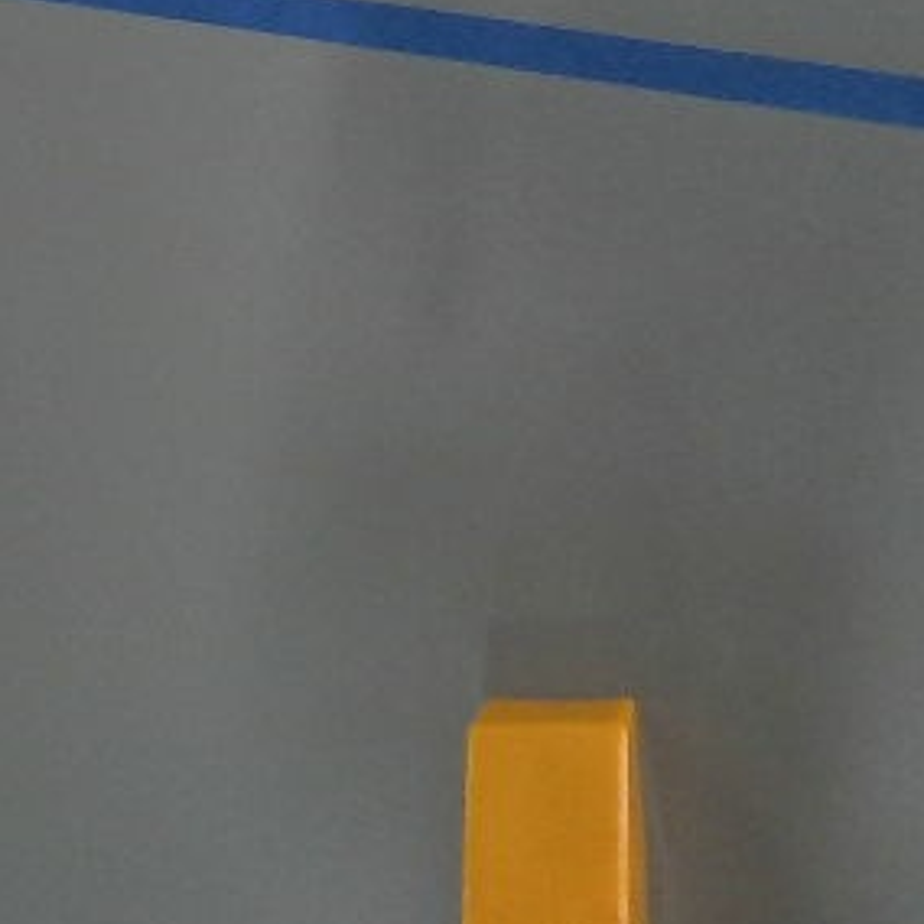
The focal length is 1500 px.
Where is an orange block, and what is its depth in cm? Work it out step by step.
Pixel: (551, 824)
Opposite edges: (463, 875), (642, 875)
Apparent size = 642 - 463 = 179 px
Physical size ≈ 3.3 cm
Distance = focal length * physical size / apparent size = 1500 * 3.3 / 179 = 27.7 cm
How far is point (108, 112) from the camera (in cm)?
32.6
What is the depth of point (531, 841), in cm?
27.7
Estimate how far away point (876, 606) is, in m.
0.30
